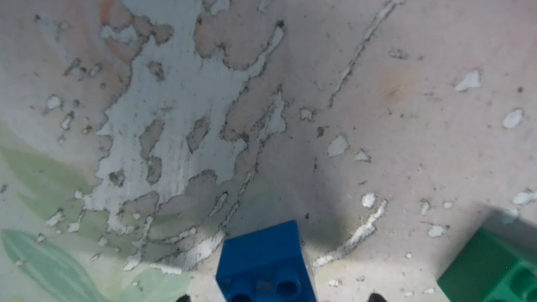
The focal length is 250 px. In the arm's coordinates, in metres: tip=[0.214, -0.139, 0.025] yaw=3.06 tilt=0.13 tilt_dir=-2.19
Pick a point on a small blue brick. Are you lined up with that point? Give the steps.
Small blue brick: at (266, 277)
Where the gripper would land: (279, 298)
Error right in the image ≈ -0.004 m
Error up in the image ≈ 0.014 m
Image right, in the arm's axes = (cos(yaw), sin(yaw)) = (cos(3.06), sin(3.06)) = (-0.997, 0.082)
Image up, in the arm's axes = (-sin(yaw), cos(yaw)) = (-0.082, -0.997)
Move = error right × image right + error up × image up = -0.004 × (-0.997, 0.082) + 0.014 × (-0.082, -0.997) = (0.003, -0.014) m
Goal = tip + move = (0.214, -0.139) + (0.003, -0.014) = (0.217, -0.153) m
Length of the move = √(0.003² + (-0.014)²) = 0.014 m
Lined up (within 0.02 m)? 0.014 < 0.02, so yes
